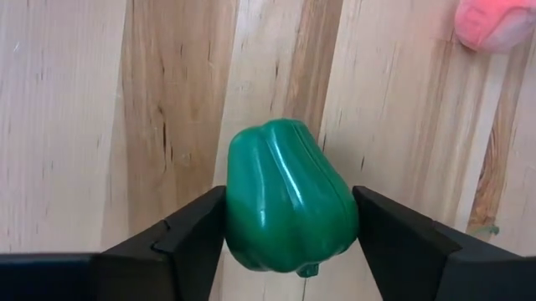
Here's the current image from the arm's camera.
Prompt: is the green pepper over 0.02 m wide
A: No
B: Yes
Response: B

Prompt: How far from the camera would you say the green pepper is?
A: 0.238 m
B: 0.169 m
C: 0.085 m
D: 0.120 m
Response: C

